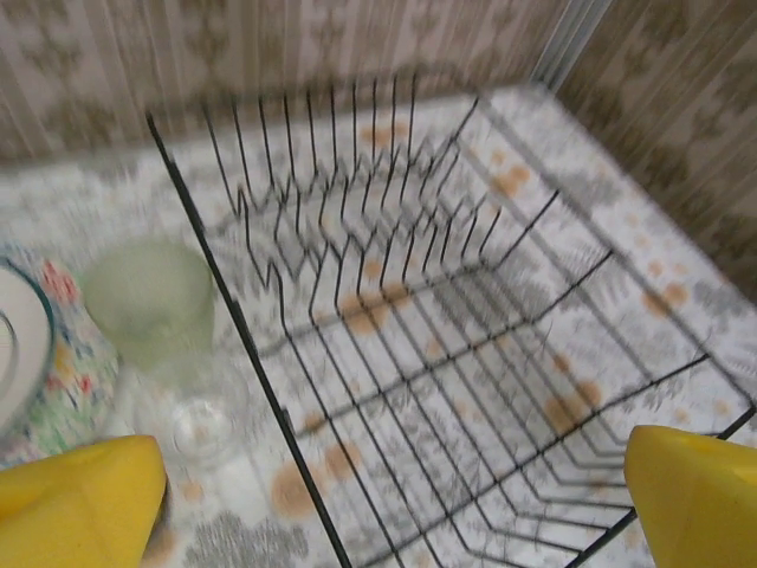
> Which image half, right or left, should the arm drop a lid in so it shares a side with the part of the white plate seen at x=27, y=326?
left
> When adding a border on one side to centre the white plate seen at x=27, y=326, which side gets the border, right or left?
left
